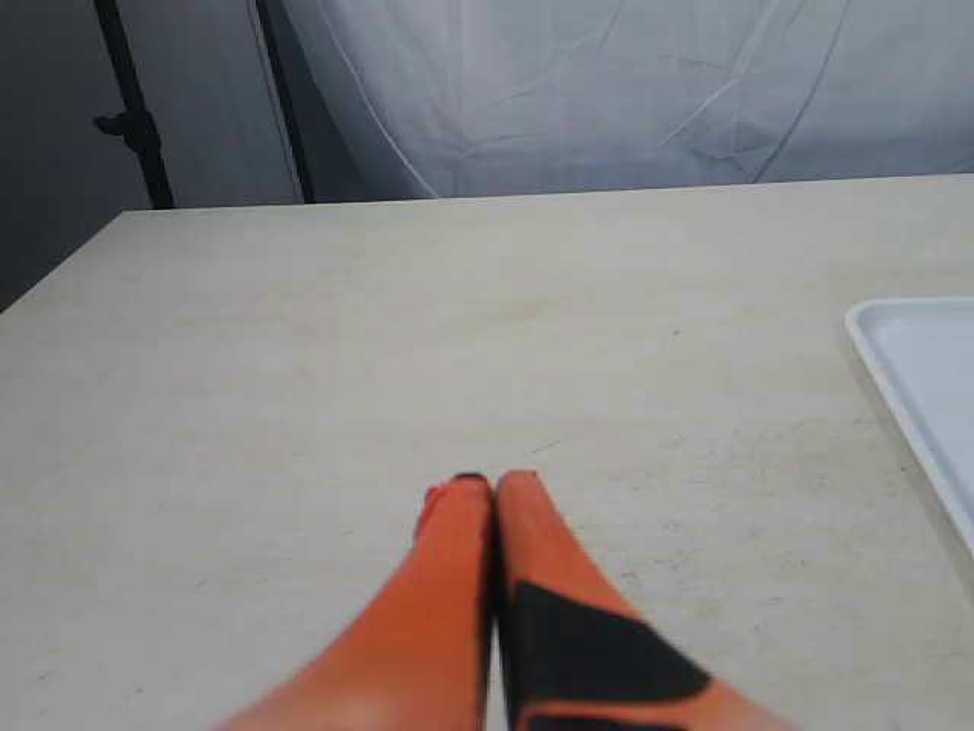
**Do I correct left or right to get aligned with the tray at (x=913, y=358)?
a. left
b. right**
b

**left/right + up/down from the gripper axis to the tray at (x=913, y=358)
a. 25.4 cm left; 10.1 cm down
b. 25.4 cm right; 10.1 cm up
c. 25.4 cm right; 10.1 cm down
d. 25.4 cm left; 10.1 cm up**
c

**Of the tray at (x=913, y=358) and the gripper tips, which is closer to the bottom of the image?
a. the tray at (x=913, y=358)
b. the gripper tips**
b

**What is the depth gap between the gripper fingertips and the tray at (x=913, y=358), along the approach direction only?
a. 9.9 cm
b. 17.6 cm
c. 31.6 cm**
c

